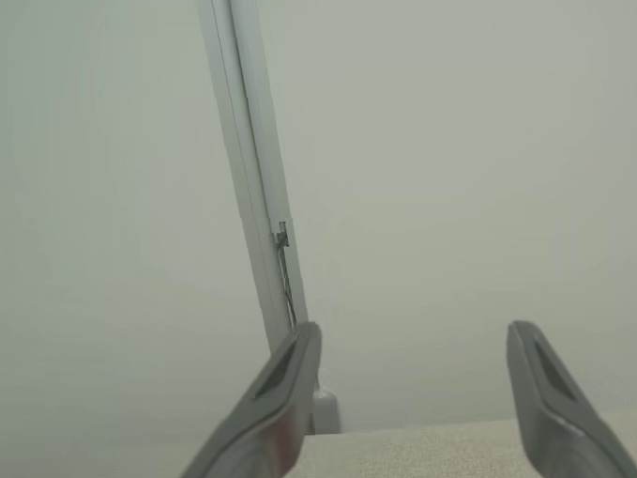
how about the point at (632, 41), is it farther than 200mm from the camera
Yes
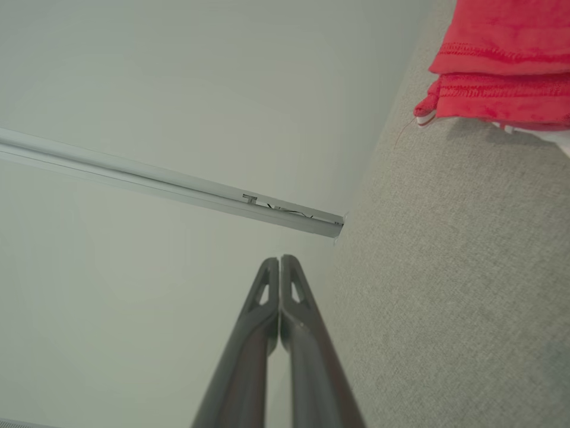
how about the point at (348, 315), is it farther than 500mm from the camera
No
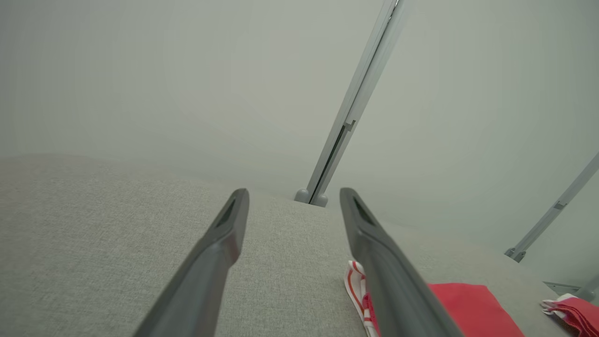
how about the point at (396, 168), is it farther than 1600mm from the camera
No
